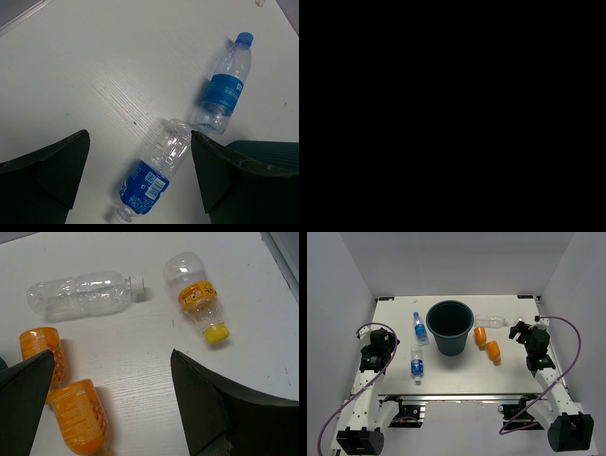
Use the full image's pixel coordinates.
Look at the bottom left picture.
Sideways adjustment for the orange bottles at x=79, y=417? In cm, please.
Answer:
left: 4.7
